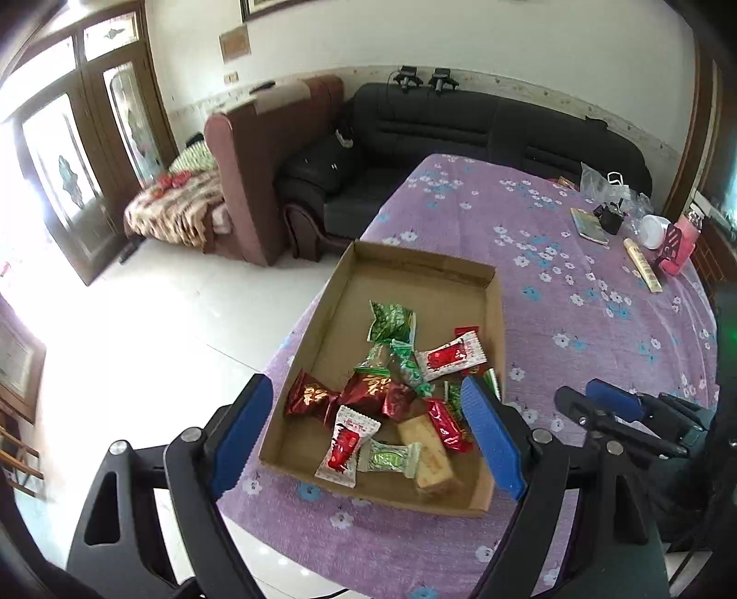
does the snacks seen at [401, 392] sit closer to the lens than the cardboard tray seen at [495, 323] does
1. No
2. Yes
2
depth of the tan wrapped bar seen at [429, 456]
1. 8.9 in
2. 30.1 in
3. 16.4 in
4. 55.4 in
1
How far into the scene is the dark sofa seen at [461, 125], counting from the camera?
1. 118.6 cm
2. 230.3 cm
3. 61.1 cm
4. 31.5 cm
1
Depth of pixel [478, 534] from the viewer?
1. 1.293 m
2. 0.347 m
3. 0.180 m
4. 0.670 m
3
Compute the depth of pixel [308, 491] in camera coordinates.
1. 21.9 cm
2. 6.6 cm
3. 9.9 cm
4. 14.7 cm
1
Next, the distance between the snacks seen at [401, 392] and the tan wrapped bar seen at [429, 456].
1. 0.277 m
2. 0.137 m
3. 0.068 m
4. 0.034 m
3
